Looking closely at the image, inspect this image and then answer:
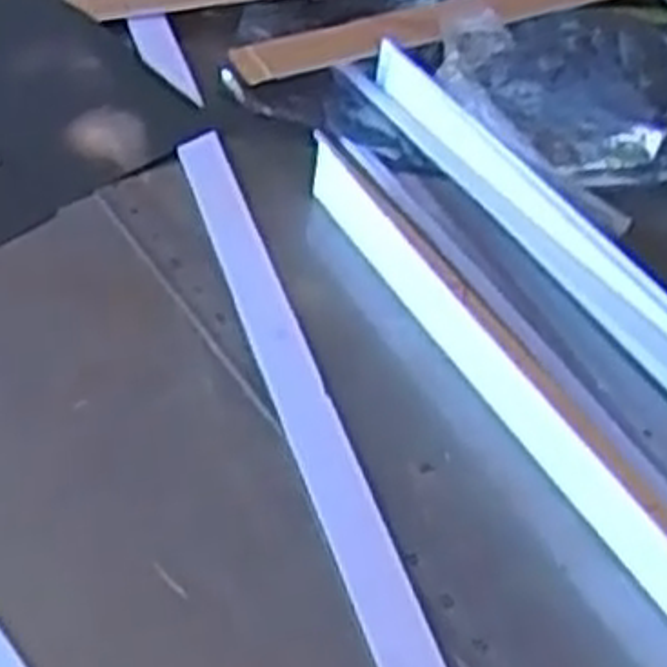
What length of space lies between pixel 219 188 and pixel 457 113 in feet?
0.522

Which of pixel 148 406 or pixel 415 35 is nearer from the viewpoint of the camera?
pixel 148 406

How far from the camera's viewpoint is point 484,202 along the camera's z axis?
0.831 m

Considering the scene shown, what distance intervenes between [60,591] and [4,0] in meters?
0.500

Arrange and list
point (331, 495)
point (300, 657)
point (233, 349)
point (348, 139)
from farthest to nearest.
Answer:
1. point (348, 139)
2. point (233, 349)
3. point (331, 495)
4. point (300, 657)

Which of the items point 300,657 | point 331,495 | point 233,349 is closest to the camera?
point 300,657

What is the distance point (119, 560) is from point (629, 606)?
240 millimetres

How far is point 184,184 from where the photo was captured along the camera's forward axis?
2.717 ft

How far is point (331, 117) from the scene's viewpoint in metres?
0.871

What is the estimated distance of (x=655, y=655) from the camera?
2.083 ft

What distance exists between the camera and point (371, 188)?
81.8 centimetres

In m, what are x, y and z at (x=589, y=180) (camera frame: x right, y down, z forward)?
(0.162, -0.097, 0.858)

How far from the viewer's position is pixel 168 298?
72.9 cm

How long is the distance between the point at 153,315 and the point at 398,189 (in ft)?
0.663

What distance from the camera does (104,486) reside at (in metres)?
0.655

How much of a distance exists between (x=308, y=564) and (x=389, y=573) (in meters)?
0.042

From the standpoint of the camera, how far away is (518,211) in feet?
2.658

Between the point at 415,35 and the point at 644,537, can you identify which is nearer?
the point at 644,537

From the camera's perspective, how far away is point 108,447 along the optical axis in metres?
0.670

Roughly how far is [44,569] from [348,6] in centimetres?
50.8

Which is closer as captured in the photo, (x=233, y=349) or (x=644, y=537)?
(x=644, y=537)

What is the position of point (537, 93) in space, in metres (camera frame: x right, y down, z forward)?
(0.135, -0.159, 0.892)

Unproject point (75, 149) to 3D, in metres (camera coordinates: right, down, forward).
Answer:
(-0.166, -0.118, 0.851)
